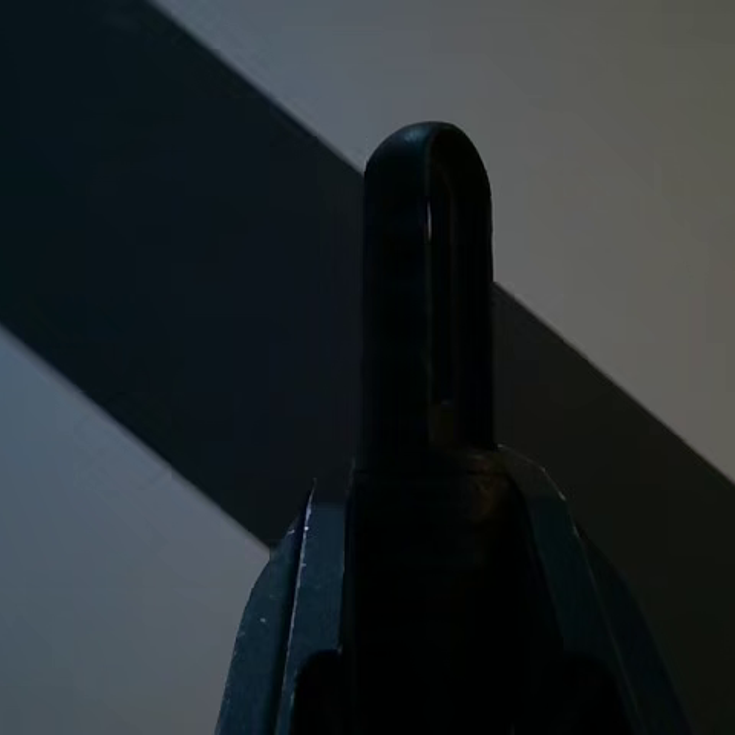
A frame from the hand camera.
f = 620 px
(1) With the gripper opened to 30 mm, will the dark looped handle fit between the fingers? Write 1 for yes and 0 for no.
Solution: 1
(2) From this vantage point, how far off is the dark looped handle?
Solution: 82 mm, roughly.
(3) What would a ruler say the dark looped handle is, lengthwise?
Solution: 45 mm end to end.
